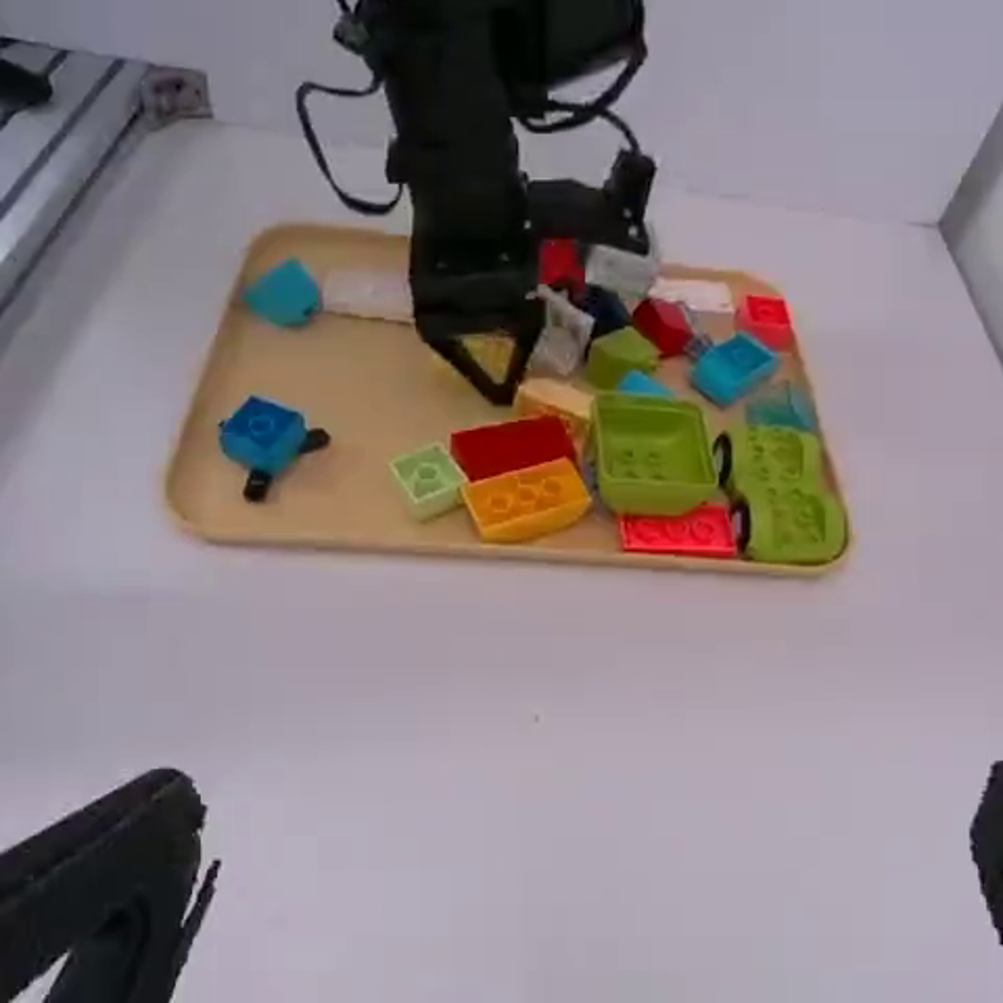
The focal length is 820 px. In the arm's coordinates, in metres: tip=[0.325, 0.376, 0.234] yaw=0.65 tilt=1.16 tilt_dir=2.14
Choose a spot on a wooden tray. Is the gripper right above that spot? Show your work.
Wooden tray: at (364, 381)
Where the gripper would land: below the picture
Error right in the picture ≈ -0.094 m
Error up in the picture ≈ 0.347 m
Picture right, in the arm's axes = (cos(yaw), sin(yaw)) = (cos(0.65), sin(0.65)) = (0.796, 0.605)
Picture up, in the arm's axes = (-sin(yaw), cos(yaw)) = (-0.605, 0.796)
Move = error right × picture right + error up × picture up = -0.094 × (0.796, 0.605) + 0.347 × (-0.605, 0.796) = (-0.285, 0.219) m
Target = tip + move = (0.325, 0.376) + (-0.285, 0.219) = (0.040, 0.595) m
Length of the move = √((-0.285)² + 0.219²) = 0.359 m
Lined up (within 0.02 m)? 0.359 ≥ 0.02, so no
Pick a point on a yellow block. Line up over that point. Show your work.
Yellow block: at (527, 502)
Where the gripper would land: below the picture
Error right in the picture ≈ 0.008 m
Error up in the picture ≈ 0.248 m
Picture right, in the arm's axes = (cos(yaw), sin(yaw)) = (cos(0.65), sin(0.65)) = (0.796, 0.605)
Picture up, in the arm's axes = (-sin(yaw), cos(yaw)) = (-0.605, 0.796)
Move = error right × picture right + error up × picture up = 0.008 × (0.796, 0.605) + 0.248 × (-0.605, 0.796) = (-0.144, 0.202) m
Target = tip + move = (0.325, 0.376) + (-0.144, 0.202) = (0.181, 0.578) m
Length of the move = √((-0.144)² + 0.202²) = 0.248 m
Lined up before moving (within 0.02 m)? 0.248 ≥ 0.02, so no
